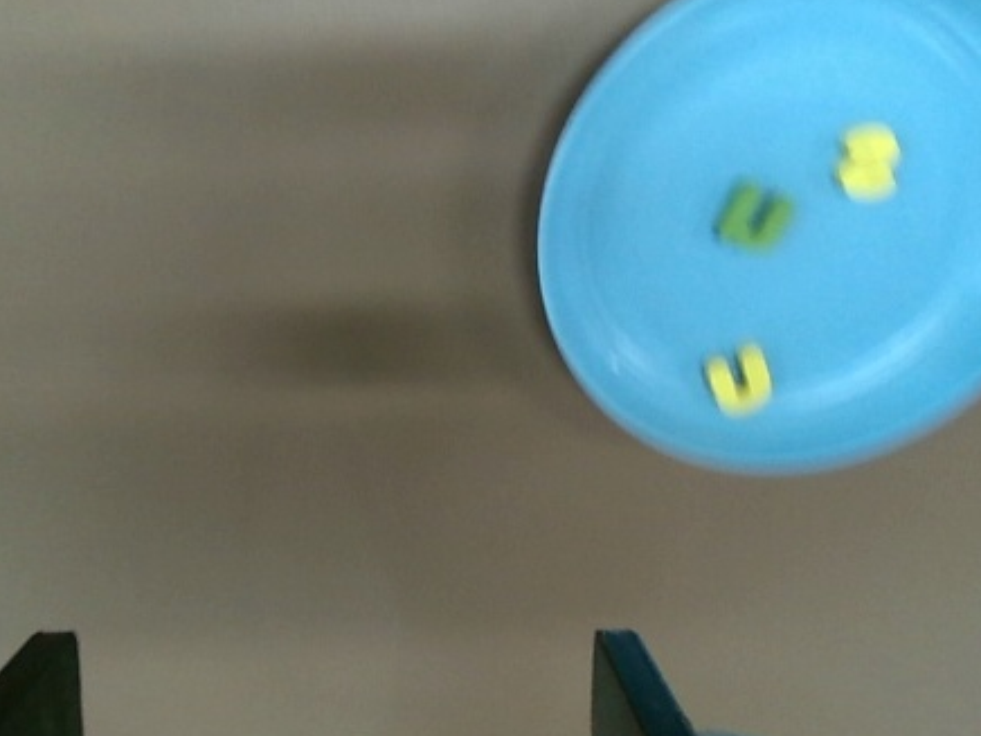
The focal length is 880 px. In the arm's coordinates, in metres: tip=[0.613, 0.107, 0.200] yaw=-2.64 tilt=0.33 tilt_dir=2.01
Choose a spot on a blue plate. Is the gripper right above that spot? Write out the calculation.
Blue plate: at (820, 192)
Where the gripper would land: (375, 270)
Error right in the image ≈ 0.171 m
Error up in the image ≈ 0.031 m
Image right, in the arm's axes = (cos(yaw), sin(yaw)) = (cos(-2.64), sin(-2.64)) = (-0.877, -0.481)
Image up, in the arm's axes = (-sin(yaw), cos(yaw)) = (0.481, -0.877)
Move = error right * image right + error up * image up = 0.171 * (-0.877, -0.481) + 0.031 * (0.481, -0.877) = (-0.135, -0.109) m
Goal = tip + move = (0.613, 0.107) + (-0.135, -0.109) = (0.478, -0.002) m
Length of the move = sqrt((-0.135)^2 + (-0.109)^2) = 0.174 m
Lined up (within 0.02 m)? 0.174 >= 0.02, so no
